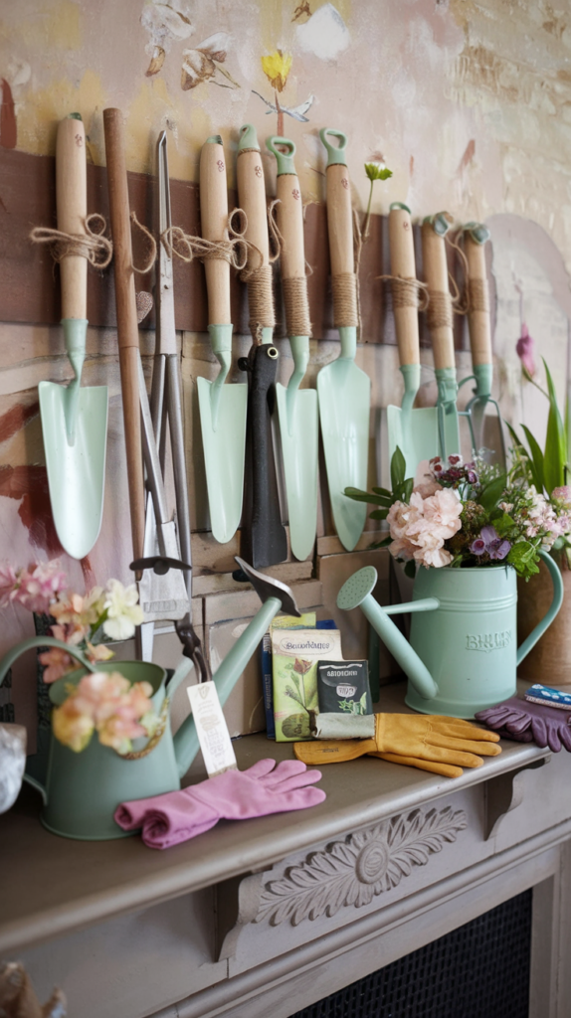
(1) what depth is the mint green watering can at (x=455, y=633) at
(in millimetres)
Solution: 1205 mm.
(2) I'm wondering whether the mint green watering can at (x=455, y=633) is less wide than 200 mm. Reply YES or NO.
Solution: YES
(3) I need the width of the mint green garden trowel at (x=72, y=400). (in millimetres)
Solution: The mint green garden trowel at (x=72, y=400): about 64 mm.
(4) From the camera, how far is the purple gardening glove at (x=221, y=802), in millimetres?
Solution: That's 979 mm.
